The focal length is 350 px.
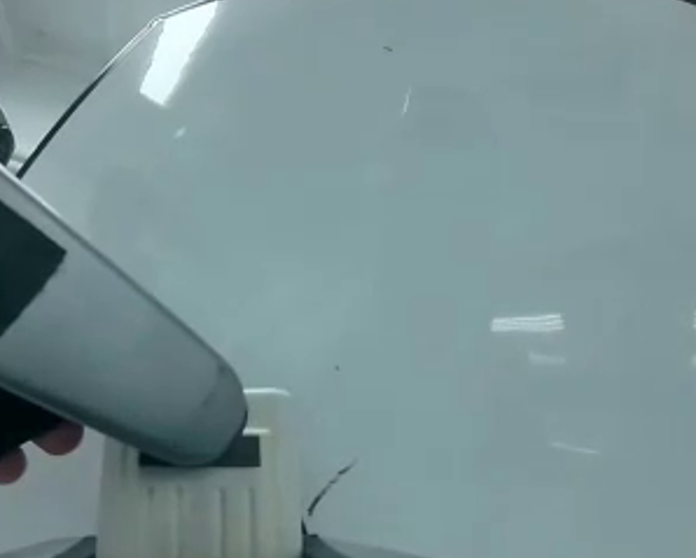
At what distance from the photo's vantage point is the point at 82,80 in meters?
2.007

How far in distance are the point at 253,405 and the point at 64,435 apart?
6.9 centimetres

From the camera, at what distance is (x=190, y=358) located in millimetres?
60

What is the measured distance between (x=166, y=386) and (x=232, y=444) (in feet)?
0.093

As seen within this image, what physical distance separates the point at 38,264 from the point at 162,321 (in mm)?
24

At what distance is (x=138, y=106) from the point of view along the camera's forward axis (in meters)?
0.311

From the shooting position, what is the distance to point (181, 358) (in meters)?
0.059

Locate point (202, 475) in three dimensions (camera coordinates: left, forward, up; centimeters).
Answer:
(3.2, 7.0, -4.6)

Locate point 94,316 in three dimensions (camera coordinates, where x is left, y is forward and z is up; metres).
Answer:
(0.040, 0.047, -0.004)

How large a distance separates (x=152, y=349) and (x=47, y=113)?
2847 millimetres

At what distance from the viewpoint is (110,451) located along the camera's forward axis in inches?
2.56

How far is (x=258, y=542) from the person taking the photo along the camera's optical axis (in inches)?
2.58

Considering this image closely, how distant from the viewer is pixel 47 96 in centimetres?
186.0

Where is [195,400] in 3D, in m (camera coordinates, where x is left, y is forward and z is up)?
(0.028, 0.060, -0.023)

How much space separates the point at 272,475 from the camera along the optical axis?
76 mm

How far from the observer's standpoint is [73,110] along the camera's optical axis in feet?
1.206

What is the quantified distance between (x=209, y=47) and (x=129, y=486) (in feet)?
1.396
